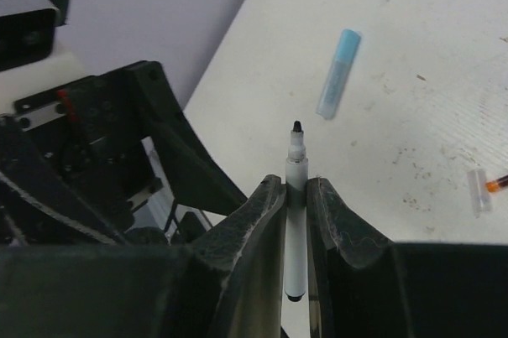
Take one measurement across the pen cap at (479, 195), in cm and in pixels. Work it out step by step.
Real size ≈ 4.0 cm
Edge pixels: (475, 169), (483, 211)
Size in the image = √((483 - 475)² + (211 - 169)²) = 43 px
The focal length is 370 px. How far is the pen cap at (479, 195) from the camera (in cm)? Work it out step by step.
Distance from the camera = focal length × real size / size in the image = 370 × 4.0 / 43 = 34.4 cm
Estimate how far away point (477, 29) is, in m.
0.390
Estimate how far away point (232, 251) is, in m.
0.075
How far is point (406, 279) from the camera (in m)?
0.032
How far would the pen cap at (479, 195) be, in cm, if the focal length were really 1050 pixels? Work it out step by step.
Distance from the camera = focal length × real size / size in the image = 1050 × 4.0 / 43 = 97.7 cm
